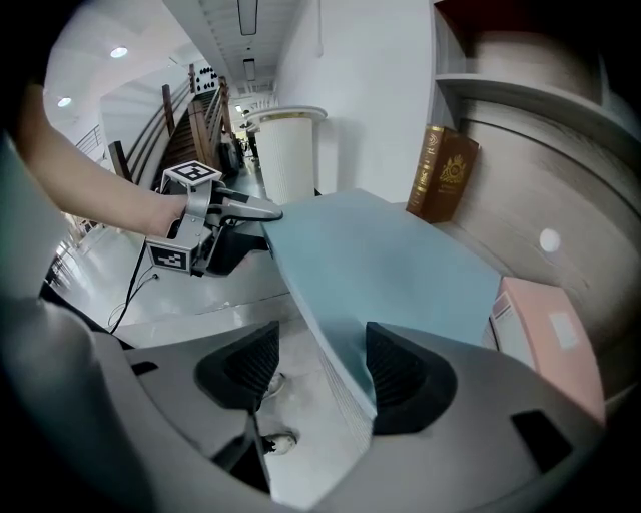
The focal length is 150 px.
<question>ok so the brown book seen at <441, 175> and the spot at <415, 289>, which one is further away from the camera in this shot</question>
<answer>the brown book seen at <441, 175></answer>
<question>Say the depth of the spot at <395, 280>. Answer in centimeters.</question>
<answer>12.5 centimeters</answer>
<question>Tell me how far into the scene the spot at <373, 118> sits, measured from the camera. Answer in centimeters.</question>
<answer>53.1 centimeters</answer>
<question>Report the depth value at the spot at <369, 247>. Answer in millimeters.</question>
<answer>147 millimeters</answer>
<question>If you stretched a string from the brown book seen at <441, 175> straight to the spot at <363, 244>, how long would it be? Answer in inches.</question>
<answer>10.9 inches</answer>
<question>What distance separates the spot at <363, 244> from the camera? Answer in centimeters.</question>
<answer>15.0 centimeters</answer>
